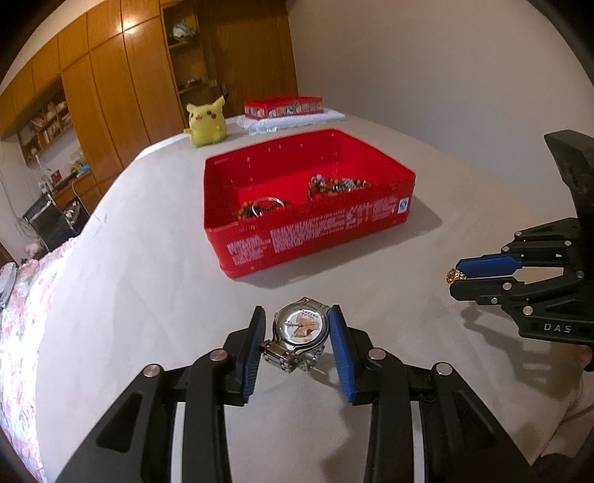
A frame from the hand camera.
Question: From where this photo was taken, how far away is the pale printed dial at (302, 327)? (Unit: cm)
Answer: approximately 11.3 centimeters

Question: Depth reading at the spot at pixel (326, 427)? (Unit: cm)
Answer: approximately 13.0 centimeters

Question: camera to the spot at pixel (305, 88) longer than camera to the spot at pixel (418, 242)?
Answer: yes

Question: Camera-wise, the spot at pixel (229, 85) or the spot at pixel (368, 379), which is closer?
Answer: the spot at pixel (368, 379)

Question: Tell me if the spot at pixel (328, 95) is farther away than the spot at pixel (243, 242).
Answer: yes

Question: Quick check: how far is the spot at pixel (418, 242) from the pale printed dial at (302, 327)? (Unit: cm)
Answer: approximately 20.4 centimeters

